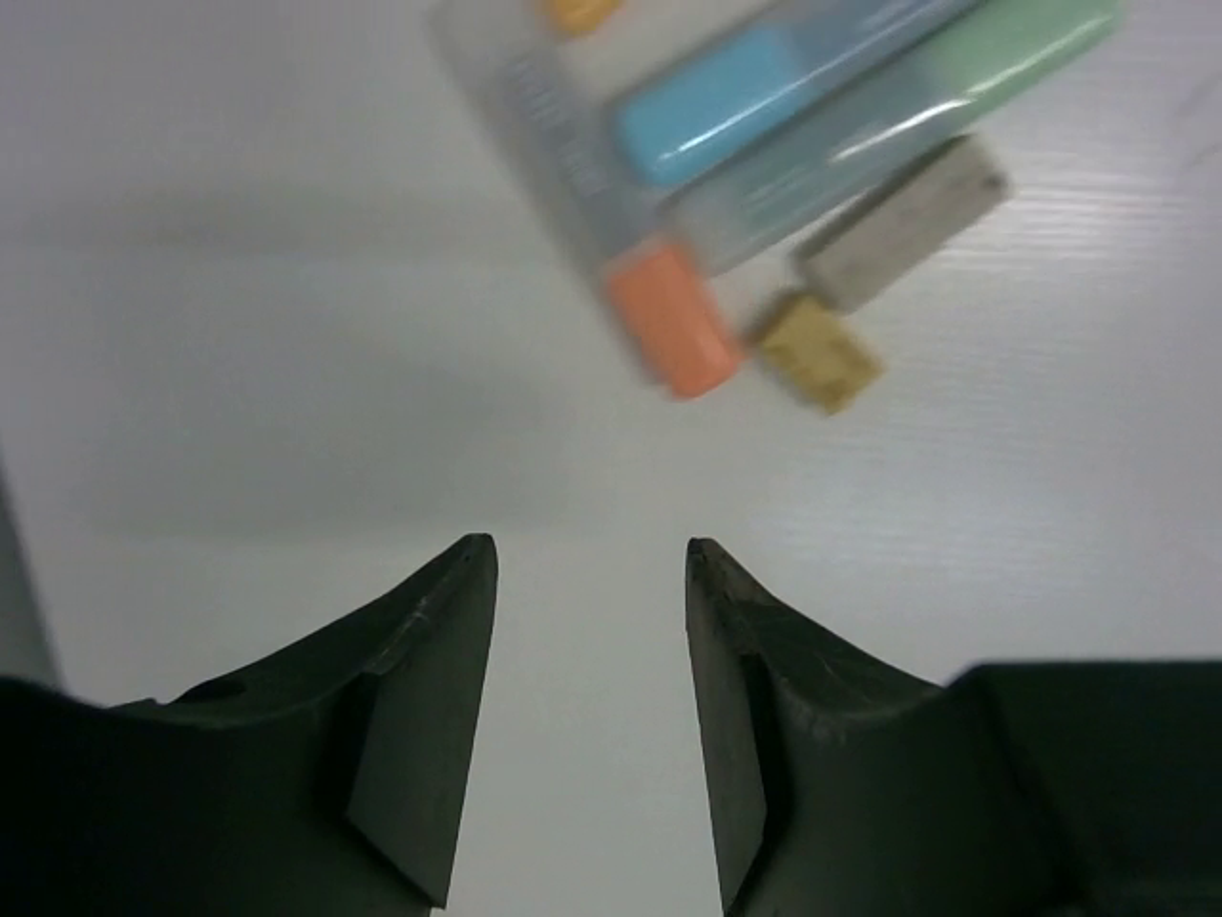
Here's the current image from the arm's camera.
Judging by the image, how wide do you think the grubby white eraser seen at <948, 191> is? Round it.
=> 2 centimeters
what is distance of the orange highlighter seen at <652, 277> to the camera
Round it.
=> 20 centimeters
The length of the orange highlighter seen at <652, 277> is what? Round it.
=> 10 centimeters
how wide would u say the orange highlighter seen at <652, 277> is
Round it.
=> 2 centimeters
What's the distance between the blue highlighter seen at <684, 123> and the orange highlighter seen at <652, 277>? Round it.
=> 4 centimeters
